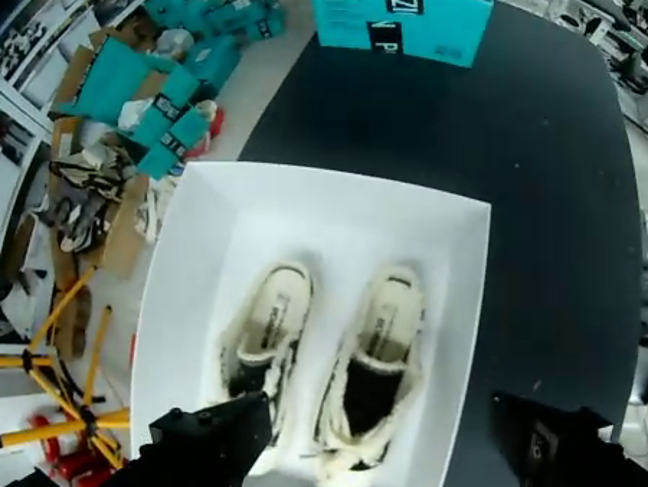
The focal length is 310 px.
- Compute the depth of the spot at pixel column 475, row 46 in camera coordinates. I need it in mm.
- The camera is 396 mm from the spot at pixel column 475, row 46.
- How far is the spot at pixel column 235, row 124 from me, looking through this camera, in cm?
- About 144.7 cm.
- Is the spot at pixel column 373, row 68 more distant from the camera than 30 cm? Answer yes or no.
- yes
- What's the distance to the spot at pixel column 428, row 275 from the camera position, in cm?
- About 35.2 cm from the camera.
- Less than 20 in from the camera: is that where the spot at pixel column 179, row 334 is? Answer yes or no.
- yes
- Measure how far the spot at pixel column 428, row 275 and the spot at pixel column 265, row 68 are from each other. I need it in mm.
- Looks like 1675 mm.
